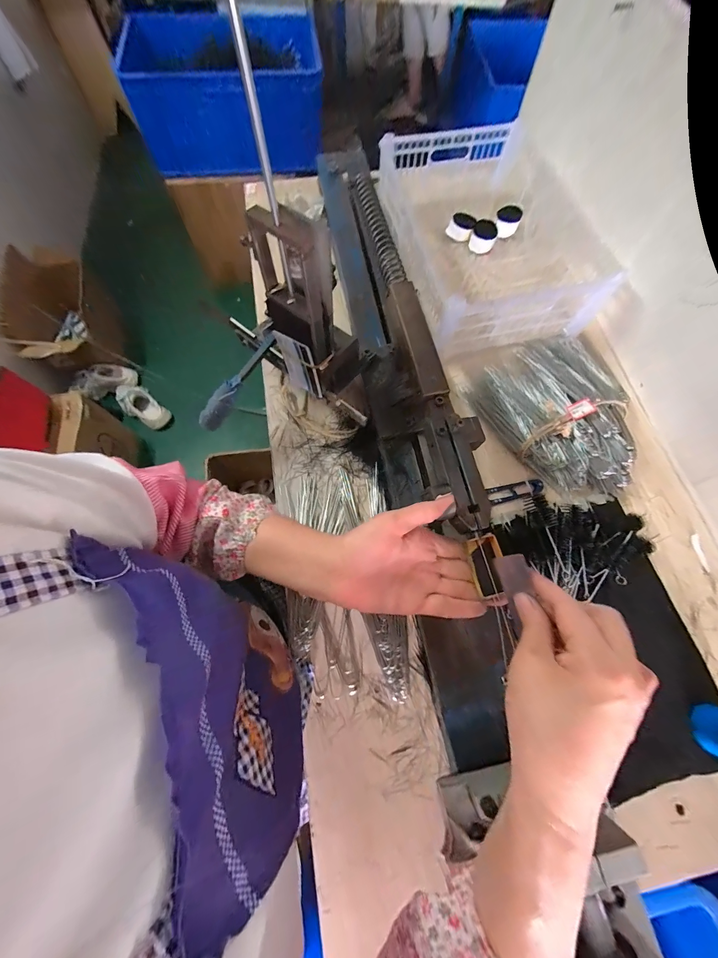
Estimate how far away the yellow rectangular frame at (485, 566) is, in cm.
28.9
